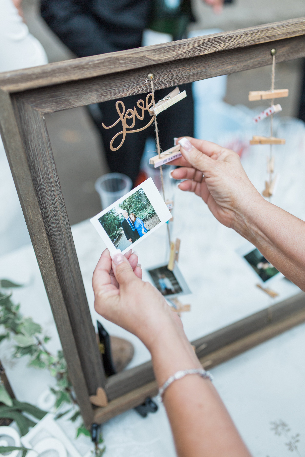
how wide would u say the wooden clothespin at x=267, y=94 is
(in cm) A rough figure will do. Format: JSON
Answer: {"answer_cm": 1}
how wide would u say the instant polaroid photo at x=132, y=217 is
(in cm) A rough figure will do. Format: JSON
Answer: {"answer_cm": 6}
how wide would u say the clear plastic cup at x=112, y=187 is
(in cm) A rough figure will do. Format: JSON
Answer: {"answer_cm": 8}
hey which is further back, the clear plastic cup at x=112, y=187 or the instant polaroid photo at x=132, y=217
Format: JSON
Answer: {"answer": "clear plastic cup"}
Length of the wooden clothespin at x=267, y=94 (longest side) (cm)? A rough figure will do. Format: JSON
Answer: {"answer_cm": 5}
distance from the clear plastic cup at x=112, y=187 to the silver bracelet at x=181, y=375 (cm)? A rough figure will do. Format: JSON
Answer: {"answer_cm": 65}
